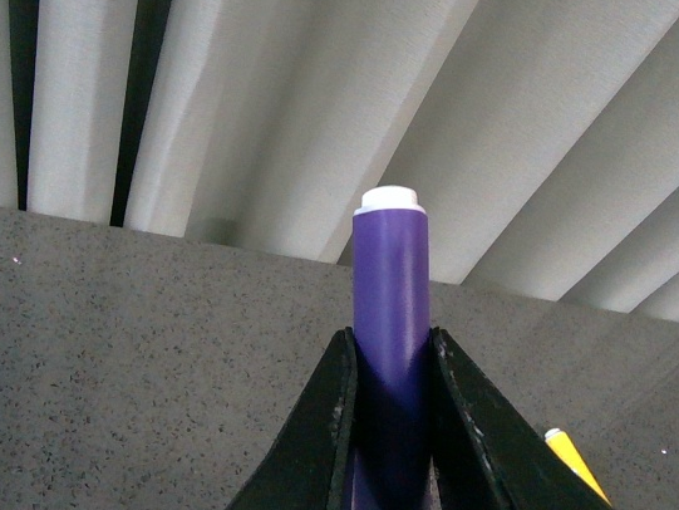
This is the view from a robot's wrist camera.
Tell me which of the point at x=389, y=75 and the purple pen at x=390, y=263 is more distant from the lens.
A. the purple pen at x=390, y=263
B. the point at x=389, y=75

B

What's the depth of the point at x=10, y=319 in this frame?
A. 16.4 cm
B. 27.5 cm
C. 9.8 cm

B

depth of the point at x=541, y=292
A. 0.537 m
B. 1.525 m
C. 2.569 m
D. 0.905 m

A

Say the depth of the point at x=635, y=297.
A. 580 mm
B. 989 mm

A

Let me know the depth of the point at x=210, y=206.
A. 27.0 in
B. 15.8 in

B

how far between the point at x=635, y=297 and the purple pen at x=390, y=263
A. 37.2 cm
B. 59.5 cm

B

